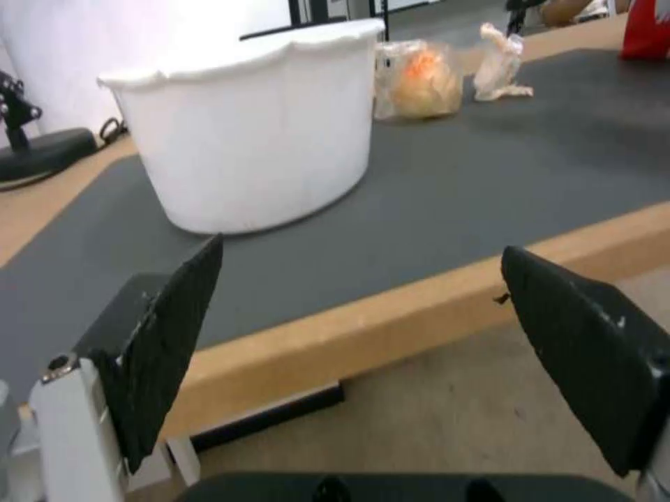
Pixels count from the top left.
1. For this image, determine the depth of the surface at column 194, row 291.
4in
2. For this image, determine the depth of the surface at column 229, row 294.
8in
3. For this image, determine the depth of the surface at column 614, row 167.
10in
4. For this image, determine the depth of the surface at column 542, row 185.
10in
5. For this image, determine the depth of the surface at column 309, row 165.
10in
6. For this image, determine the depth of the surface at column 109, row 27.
26in
